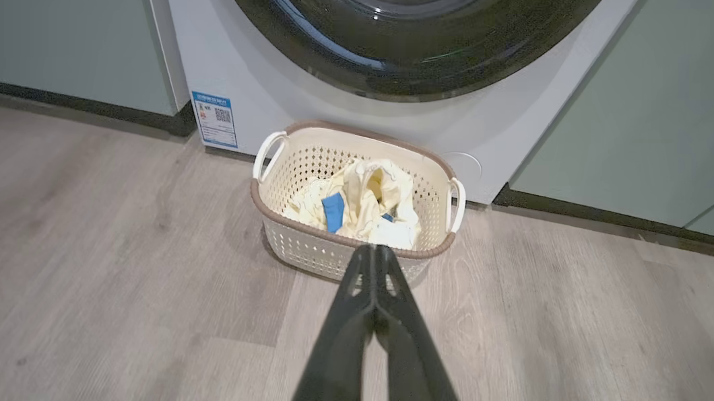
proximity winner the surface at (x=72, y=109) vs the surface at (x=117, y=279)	surface at (x=117, y=279)
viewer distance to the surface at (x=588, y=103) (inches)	18.8
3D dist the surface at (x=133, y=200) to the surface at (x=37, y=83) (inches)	11.5
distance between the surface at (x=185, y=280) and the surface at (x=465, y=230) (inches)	20.3
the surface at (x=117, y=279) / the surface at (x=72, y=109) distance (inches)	19.3
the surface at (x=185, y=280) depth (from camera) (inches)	20.5
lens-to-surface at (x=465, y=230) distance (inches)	26.1
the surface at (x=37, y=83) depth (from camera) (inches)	24.3
